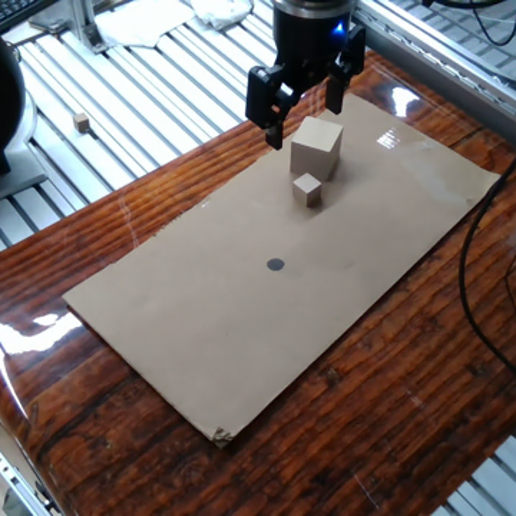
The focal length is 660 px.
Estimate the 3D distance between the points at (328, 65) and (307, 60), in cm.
2.6
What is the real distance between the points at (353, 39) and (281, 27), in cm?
10.5
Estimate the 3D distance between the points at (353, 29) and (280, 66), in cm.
10.0
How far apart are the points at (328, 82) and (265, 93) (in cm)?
12.2
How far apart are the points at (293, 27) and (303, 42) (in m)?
0.02
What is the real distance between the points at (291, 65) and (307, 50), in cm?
2.7
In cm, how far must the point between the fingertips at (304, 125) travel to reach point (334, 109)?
4.2
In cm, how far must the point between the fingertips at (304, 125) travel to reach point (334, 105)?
4.3
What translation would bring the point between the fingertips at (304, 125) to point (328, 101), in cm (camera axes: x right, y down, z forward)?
2.8, -3.0, 1.3
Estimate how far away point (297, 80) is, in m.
0.67
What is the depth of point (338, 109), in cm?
75.4
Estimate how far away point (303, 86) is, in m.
0.67
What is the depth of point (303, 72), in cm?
66.1
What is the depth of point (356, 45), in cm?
69.8
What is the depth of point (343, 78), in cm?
71.8
